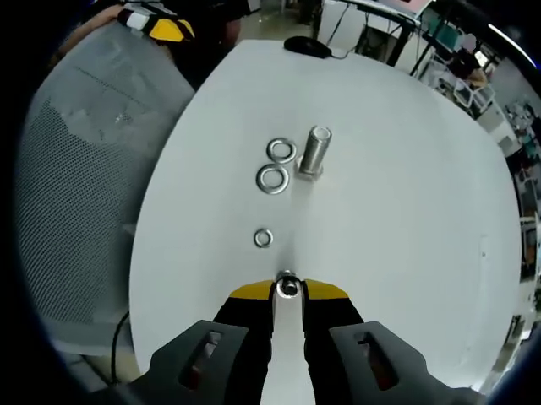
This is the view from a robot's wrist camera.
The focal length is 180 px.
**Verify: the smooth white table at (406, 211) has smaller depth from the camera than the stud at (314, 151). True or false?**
False.

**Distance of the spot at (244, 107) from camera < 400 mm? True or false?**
True.

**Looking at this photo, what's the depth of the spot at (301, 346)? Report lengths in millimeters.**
About 141 mm.

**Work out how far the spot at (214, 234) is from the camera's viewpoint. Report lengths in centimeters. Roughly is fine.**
About 18 cm.

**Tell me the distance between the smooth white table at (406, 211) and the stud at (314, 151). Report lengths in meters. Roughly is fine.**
About 0.15 m.

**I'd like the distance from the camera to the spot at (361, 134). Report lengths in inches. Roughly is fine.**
About 9 in.

